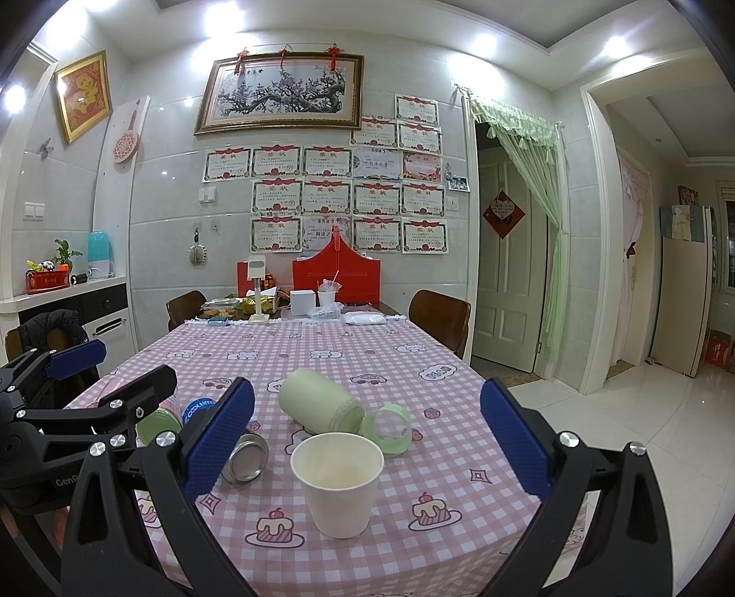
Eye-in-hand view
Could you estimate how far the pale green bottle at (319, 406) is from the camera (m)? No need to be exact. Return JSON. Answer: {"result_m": 0.33}
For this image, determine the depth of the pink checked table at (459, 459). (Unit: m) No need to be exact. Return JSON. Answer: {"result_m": 0.30}
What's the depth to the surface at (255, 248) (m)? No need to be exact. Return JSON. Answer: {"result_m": 1.40}
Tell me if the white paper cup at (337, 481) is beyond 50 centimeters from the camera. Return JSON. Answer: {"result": false}
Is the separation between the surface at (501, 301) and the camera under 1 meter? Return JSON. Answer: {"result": false}
